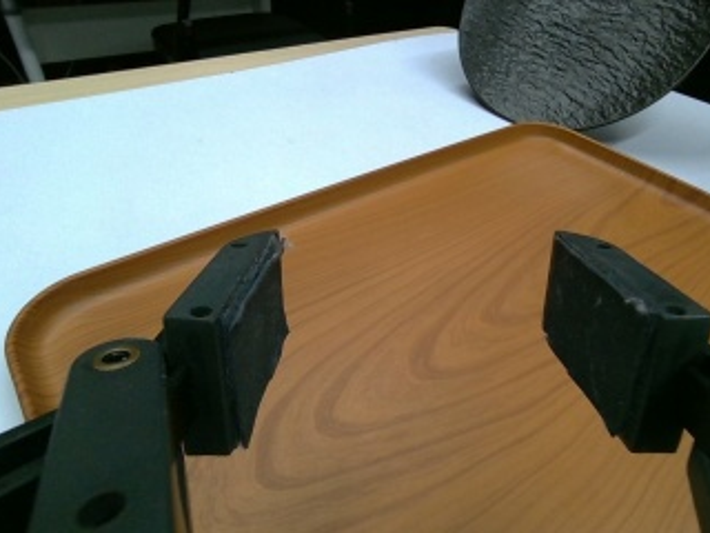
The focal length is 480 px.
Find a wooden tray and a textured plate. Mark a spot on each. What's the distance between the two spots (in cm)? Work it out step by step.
Wooden tray: at (429, 431), depth ≈ 17.9 cm
Textured plate: at (571, 63), depth ≈ 40.9 cm
Gap in the image plane ≈ 27.6 cm
Depth gap = 40.9 − 17.9 = 23.0 cm
Total distance = √(gap in the image plane² + depth gap²) = √(27.6² + 23.0²) = 35.9 cm
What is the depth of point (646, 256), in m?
0.28
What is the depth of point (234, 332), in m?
0.08
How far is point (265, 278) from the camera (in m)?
0.09
